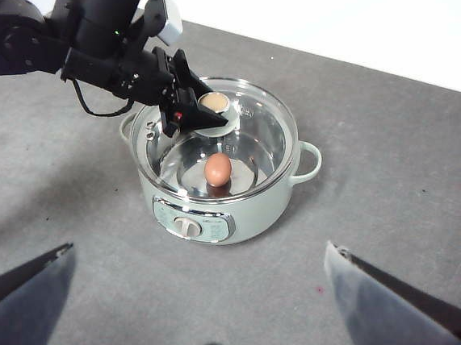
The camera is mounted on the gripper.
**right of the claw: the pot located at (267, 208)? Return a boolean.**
True

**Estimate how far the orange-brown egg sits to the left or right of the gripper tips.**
Right 1.5 cm.

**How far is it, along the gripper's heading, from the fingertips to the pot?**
Approximately 34.4 cm.

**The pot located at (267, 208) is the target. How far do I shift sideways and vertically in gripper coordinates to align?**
Right 8.3 cm, down 14.4 cm.

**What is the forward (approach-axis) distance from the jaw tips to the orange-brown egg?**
Approximately 40.8 cm.

